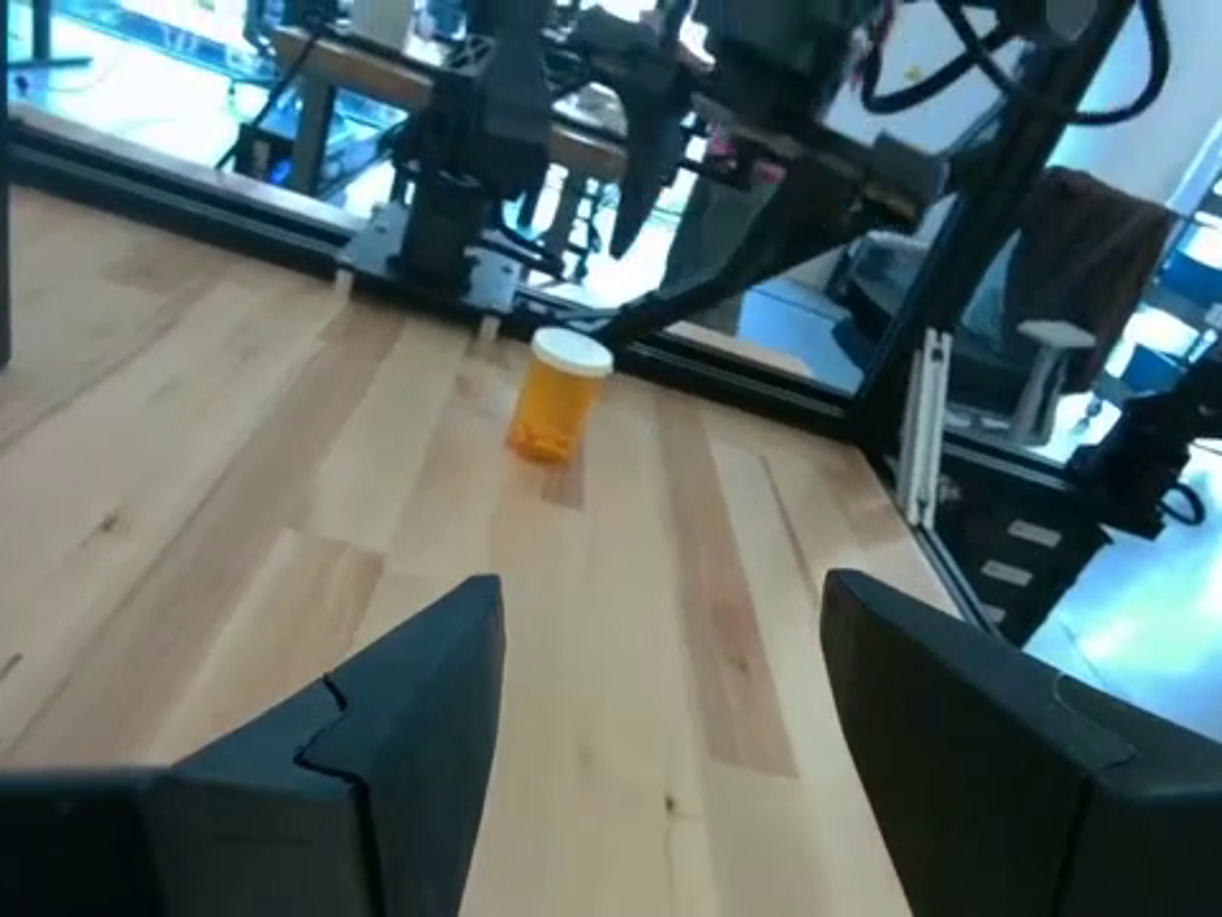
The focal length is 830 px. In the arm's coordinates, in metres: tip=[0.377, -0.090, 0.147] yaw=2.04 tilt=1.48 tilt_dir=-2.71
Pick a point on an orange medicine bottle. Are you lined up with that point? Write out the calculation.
Orange medicine bottle: at (558, 401)
Spot straight below the gripper: below the picture
Offset right in the picture ≈ 0.009 m
Offset up in the picture ≈ 0.330 m
Picture right, in the arm's axes = (cos(yaw), sin(yaw)) = (cos(2.04), sin(2.04)) = (-0.452, 0.892)
Picture up, in the arm's axes = (-sin(yaw), cos(yaw)) = (-0.892, -0.452)
Move = offset right · picture right + offset up · picture up = 0.009 · (-0.452, 0.892) + 0.330 · (-0.892, -0.452) = (-0.298, -0.141) m
Goal = tip + move = (0.377, -0.090) + (-0.298, -0.141) = (0.079, -0.231) m
Distance to move = √((-0.298)² + (-0.141)²) = 0.330 m
Lined up (within 0.02 m)? 0.330 ≥ 0.02, so no
